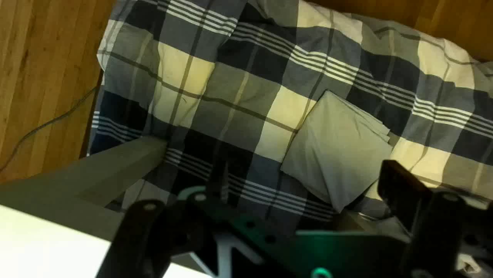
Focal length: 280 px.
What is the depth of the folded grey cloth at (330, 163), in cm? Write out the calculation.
Physical span: about 19.7 cm
Edges: (311, 192), (365, 113)
Span in pixels = sqrt((365 - 311)^2 + (192 - 113)^2) = 96 px
Depth = focal length * physical span / span in pixels = 280 * 19.7 / 96 = 57.5 cm
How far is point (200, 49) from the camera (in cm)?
54.9
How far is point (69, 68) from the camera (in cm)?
104.3
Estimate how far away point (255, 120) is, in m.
0.567
